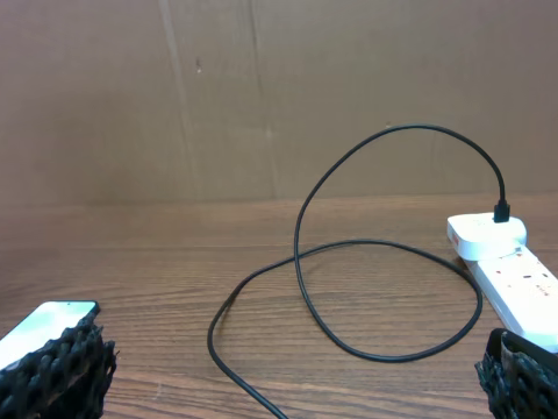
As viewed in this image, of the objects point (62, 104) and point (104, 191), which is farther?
point (104, 191)

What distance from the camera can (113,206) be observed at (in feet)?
2.426

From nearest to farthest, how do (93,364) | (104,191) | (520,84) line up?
(93,364)
(520,84)
(104,191)

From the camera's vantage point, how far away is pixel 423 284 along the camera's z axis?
1.290 ft

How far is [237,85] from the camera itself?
59.5 centimetres

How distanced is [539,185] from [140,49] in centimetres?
65.6

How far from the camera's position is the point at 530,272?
0.348 metres

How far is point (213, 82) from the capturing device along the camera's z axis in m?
0.601

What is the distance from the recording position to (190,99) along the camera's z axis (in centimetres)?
62.2

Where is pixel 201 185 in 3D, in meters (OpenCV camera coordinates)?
(-0.137, -0.043, 0.685)

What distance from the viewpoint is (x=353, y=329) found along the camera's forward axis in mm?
351

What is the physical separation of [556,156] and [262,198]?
0.462 metres

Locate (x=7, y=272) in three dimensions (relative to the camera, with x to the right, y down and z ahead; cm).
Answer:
(-38.6, 9.0, 55.9)

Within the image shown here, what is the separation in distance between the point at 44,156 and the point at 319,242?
1.857 feet

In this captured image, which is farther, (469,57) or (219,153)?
(219,153)

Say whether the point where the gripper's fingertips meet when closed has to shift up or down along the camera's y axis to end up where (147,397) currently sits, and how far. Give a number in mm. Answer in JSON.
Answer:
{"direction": "down", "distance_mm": 122}

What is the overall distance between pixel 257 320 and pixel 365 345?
11.2 centimetres

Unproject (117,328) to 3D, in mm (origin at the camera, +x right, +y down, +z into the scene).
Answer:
(-168, 125, 406)

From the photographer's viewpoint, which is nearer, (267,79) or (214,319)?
(214,319)

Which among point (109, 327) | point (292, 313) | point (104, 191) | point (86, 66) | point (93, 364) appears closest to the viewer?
point (93, 364)

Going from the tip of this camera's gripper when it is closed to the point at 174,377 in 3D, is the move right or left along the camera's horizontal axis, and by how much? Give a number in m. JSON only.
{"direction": "left", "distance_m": 0.096}

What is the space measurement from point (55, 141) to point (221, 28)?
38.8cm

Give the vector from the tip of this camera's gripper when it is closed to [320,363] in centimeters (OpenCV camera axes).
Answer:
(3.0, 9.8, 22.8)

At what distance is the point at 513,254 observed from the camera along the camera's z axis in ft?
1.221

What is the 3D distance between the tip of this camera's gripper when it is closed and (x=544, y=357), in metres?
0.053

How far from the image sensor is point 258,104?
0.599 m

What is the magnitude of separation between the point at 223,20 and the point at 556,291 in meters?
0.537
